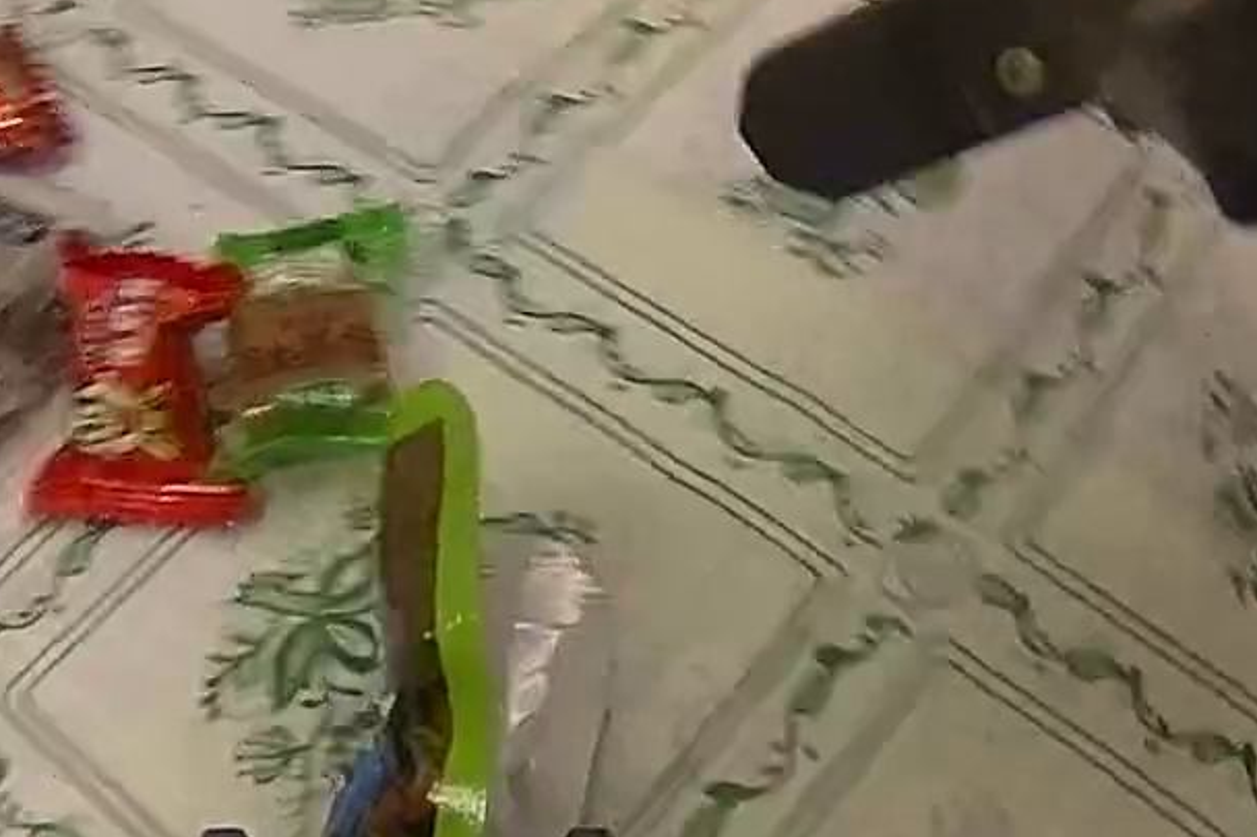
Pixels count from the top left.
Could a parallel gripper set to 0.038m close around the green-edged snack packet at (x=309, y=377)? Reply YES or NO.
YES
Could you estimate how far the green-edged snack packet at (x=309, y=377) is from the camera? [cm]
roughly 20.5cm
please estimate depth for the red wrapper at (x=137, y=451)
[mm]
roughly 206mm
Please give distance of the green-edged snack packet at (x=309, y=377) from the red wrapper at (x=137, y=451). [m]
roughly 0.025m
